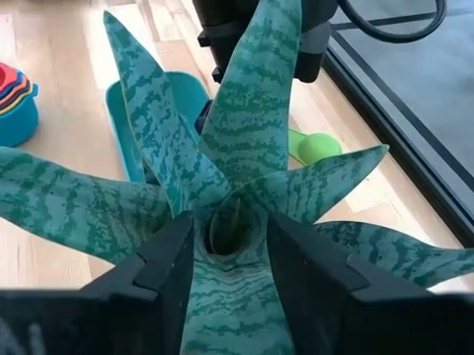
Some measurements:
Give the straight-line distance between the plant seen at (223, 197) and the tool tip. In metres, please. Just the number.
0.047

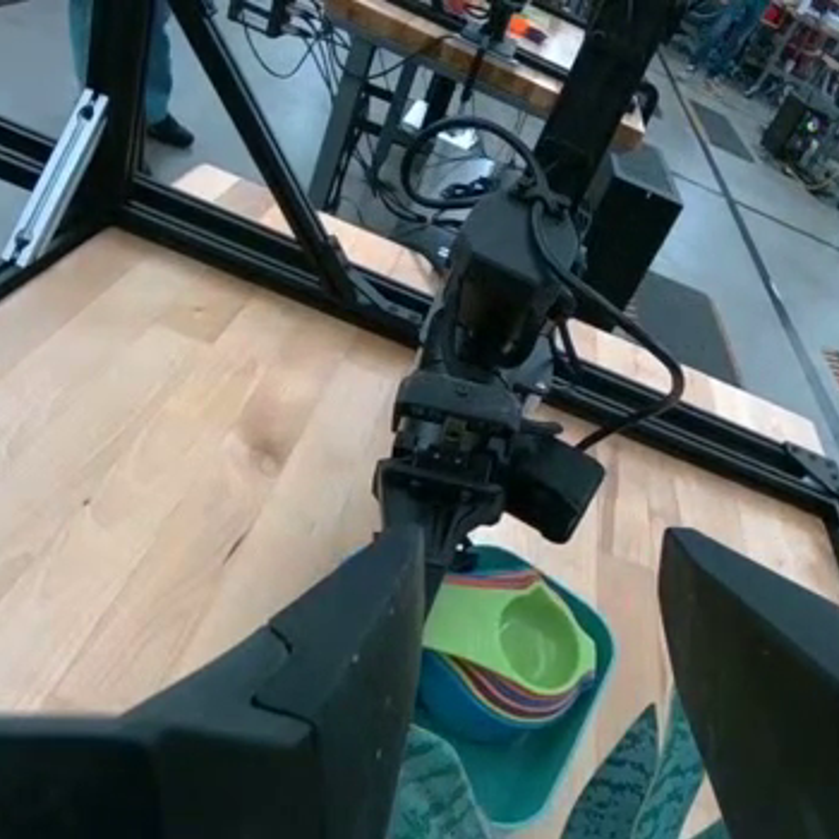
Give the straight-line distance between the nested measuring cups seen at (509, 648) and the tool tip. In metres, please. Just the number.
0.298

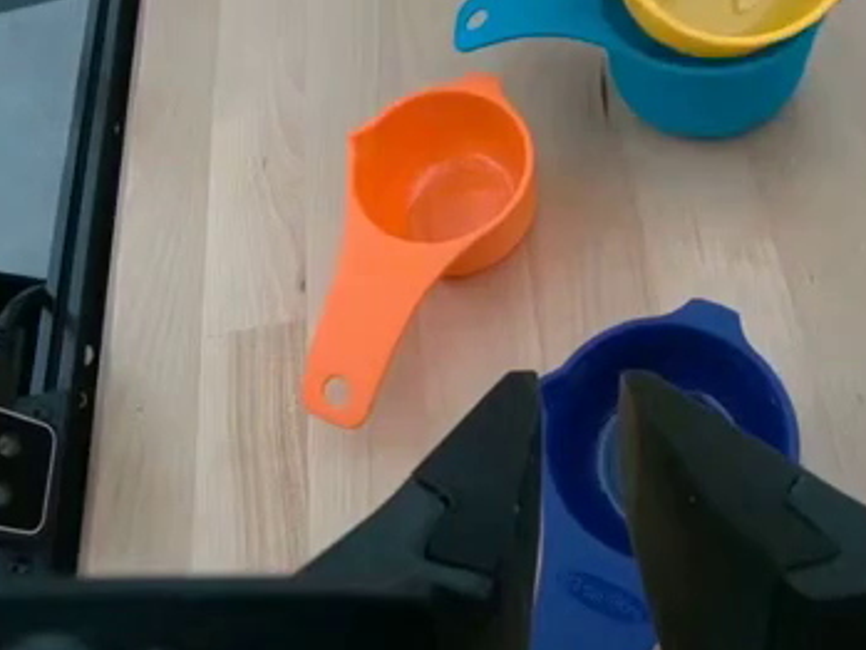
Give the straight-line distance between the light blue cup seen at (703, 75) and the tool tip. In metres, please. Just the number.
0.200

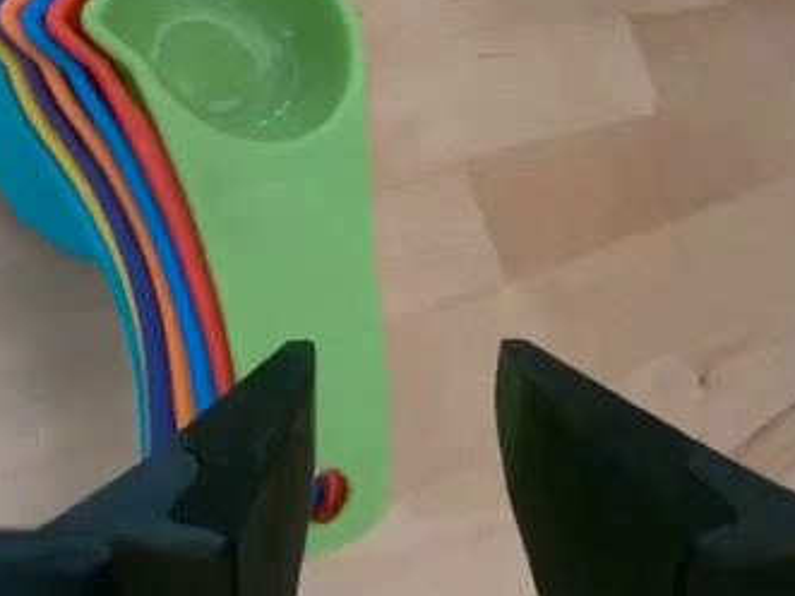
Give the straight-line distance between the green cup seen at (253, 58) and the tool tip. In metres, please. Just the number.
0.092

